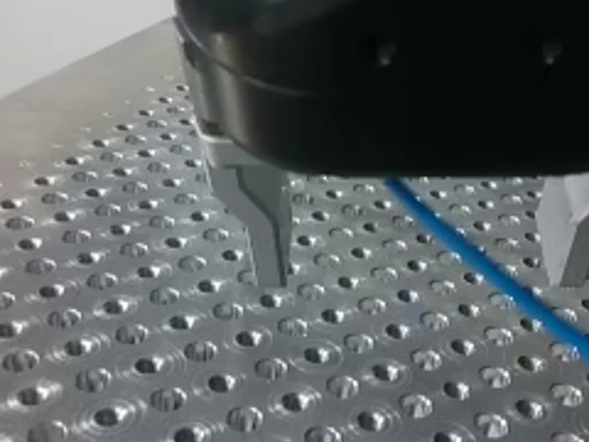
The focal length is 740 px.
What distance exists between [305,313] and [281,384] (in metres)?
0.033

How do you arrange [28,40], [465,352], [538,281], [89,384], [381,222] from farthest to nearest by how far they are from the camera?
[28,40]
[381,222]
[538,281]
[465,352]
[89,384]

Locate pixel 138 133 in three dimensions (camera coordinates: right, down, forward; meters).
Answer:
(-0.067, -0.038, 0.333)

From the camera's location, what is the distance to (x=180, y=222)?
0.882ft

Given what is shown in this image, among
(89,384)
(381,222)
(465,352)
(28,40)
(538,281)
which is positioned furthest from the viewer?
(28,40)

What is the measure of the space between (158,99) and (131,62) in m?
0.054

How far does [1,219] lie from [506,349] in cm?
17.0

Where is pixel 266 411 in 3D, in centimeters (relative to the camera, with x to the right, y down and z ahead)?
(-0.7, 4.8, 18.9)

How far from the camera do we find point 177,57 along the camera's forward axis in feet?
1.412

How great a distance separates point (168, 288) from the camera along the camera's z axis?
0.232 meters

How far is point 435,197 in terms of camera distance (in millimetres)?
306

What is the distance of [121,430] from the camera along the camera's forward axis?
0.591ft

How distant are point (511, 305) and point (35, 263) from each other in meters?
0.151

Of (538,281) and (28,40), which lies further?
(28,40)

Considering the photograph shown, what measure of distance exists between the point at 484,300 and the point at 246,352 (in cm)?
8.2

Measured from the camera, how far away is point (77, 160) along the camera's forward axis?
30.5 cm

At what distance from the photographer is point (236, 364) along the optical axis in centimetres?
20.4

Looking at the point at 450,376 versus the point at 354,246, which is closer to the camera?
the point at 450,376

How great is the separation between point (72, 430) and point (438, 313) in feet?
0.367

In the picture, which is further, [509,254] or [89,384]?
[509,254]

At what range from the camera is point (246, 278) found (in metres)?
0.244

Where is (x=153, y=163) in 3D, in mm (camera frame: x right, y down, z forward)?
(-56, -23, 308)

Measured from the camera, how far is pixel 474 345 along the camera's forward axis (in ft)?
0.718
